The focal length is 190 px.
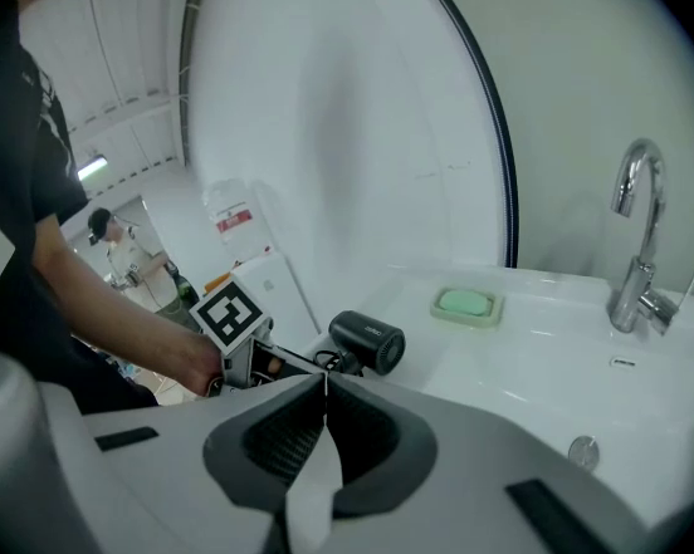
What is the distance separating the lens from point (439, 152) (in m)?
0.30

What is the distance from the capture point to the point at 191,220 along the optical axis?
2513 millimetres

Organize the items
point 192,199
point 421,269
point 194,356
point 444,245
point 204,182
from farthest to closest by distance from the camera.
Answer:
1. point 192,199
2. point 204,182
3. point 421,269
4. point 444,245
5. point 194,356

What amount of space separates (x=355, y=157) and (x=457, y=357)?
48.0cm

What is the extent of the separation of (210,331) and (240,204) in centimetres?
91.7

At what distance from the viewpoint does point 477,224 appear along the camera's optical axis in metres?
0.32

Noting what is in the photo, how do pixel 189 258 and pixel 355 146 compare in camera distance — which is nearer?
pixel 355 146

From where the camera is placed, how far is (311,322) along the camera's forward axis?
1.20m

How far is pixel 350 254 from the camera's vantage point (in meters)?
0.64

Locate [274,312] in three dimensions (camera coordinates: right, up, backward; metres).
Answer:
(-0.410, -0.202, -1.026)

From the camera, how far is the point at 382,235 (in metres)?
0.51

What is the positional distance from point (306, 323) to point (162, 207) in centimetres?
326.2

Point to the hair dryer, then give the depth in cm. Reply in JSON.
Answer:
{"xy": [367, 339], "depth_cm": 26.4}

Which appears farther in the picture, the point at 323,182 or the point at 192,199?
the point at 192,199

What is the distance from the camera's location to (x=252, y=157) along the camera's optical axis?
2.581 ft

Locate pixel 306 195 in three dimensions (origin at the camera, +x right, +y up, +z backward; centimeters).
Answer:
(-14.5, 29.8, -64.8)

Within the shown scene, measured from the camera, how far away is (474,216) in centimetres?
31.8

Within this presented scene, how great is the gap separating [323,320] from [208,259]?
111.44 inches
